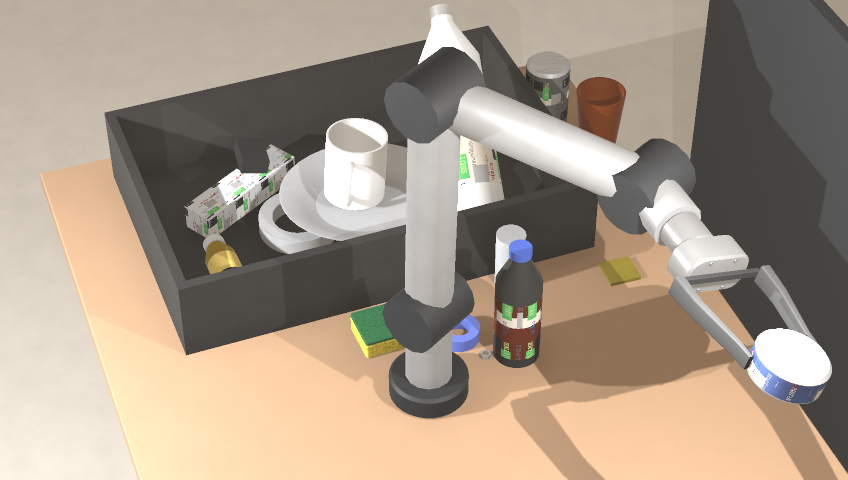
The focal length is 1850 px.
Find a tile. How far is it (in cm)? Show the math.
Position in the image: (619, 271)
Endpoints: (604, 274), (635, 267)
Size in the image = √((635 - 604)² + (274 - 267)²) = 32 px
True size ≈ 4.6 cm
Distance = focal length × true size / size in the image = 1850 × 4.6 / 32 = 265.9 cm
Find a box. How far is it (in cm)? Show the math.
Position in the image: (237, 195)
Endpoints: (190, 228), (291, 155)
Size in the image = √((291 - 190)² + (228 - 155)²) = 125 px
True size ≈ 18.9 cm
Distance = focal length × true size / size in the image = 1850 × 18.9 / 125 = 279.7 cm
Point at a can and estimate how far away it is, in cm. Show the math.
Position in the image: (789, 366)
Endpoints: (752, 348), (825, 384)
Size in the image = √((825 - 752)² + (384 - 348)²) = 81 px
True size ≈ 8.2 cm
Distance = focal length × true size / size in the image = 1850 × 8.2 / 81 = 187.3 cm
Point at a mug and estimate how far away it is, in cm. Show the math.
Position in the image: (355, 163)
Endpoints: (352, 209), (358, 118)
Size in the image = √((358 - 352)² + (209 - 118)²) = 91 px
True size ≈ 13.1 cm
Distance = focal length × true size / size in the image = 1850 × 13.1 / 91 = 266.3 cm
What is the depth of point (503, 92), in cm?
279.3
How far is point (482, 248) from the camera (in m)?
2.546
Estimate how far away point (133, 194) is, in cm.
257.9
